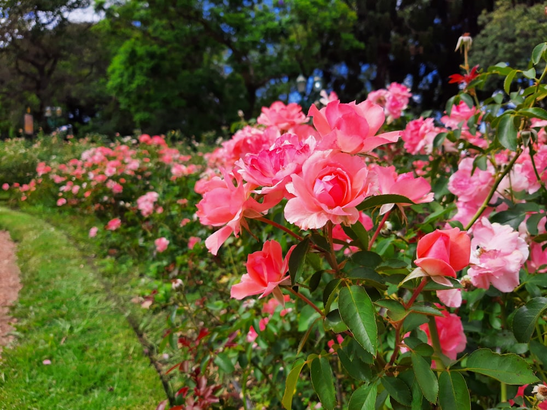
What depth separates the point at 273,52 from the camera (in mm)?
14477

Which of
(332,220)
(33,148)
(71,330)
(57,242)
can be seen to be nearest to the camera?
(332,220)

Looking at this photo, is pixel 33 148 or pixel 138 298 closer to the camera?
pixel 138 298

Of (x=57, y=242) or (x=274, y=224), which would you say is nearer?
(x=274, y=224)

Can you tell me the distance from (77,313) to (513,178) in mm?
1962

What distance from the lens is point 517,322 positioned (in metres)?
0.48

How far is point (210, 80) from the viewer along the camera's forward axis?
14.5 metres

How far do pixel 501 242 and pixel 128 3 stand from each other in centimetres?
1600

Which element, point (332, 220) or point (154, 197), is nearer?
point (332, 220)

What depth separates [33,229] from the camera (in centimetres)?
333

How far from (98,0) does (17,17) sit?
37.4 feet

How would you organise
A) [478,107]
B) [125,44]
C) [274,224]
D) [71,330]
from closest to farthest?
[274,224] → [478,107] → [71,330] → [125,44]

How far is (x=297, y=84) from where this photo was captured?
8961 mm

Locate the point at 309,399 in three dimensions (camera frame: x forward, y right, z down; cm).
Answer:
(134, 13, 72)

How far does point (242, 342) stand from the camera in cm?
119

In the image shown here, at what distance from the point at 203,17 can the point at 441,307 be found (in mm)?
15032

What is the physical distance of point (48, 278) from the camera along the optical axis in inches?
88.0

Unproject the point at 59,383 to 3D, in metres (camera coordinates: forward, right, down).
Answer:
(1.25, -0.74, 0.62)

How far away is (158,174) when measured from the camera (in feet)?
11.5

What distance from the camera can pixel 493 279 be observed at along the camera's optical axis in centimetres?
58

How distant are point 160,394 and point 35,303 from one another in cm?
105

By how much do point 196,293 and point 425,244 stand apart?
1955 millimetres

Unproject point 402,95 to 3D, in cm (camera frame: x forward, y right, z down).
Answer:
(128, 46, -39)
